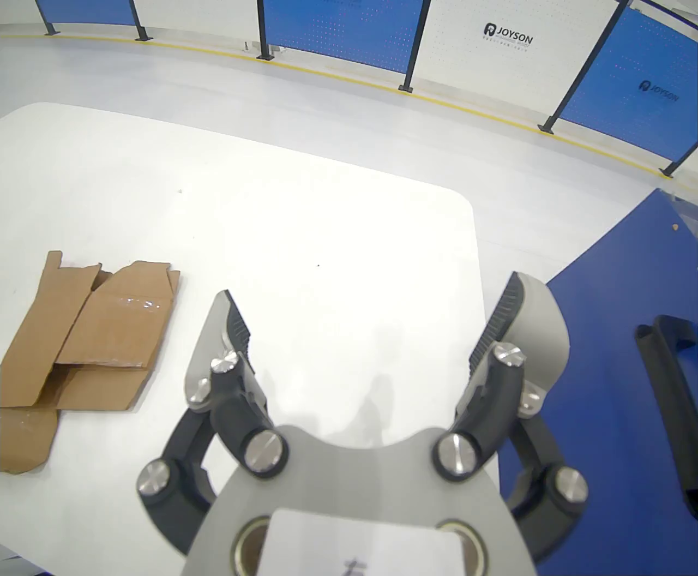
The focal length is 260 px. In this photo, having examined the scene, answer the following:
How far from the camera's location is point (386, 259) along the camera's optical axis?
38.4 centimetres

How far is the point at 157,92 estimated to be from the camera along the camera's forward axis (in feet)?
6.262

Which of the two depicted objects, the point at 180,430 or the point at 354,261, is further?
the point at 354,261

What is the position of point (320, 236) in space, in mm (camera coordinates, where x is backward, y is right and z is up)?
(-384, -52, 63)

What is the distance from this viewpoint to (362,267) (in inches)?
14.41

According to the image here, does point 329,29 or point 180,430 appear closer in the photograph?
point 180,430

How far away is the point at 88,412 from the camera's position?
0.679ft

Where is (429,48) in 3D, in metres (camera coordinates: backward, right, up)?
(-2.183, 0.614, 1.999)

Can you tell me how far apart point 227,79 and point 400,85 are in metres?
1.612

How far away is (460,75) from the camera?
2.269 m

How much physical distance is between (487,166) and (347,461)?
2502 mm

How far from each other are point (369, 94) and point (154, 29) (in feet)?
8.373

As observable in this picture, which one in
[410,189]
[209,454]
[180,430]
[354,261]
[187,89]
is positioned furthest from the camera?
[187,89]

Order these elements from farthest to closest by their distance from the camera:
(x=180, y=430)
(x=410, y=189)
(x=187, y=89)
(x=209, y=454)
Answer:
(x=187, y=89), (x=410, y=189), (x=209, y=454), (x=180, y=430)

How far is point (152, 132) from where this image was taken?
458 millimetres

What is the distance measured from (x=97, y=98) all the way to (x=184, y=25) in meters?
1.681

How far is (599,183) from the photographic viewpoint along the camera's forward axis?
7.587ft

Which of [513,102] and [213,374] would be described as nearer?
[213,374]

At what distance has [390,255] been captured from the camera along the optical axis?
15.39 inches

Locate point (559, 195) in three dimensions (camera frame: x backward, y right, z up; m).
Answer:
(-2.052, 1.589, 0.670)

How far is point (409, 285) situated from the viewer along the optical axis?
363mm

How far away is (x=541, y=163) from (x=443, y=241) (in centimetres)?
256.2

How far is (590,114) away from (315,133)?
231.3 centimetres
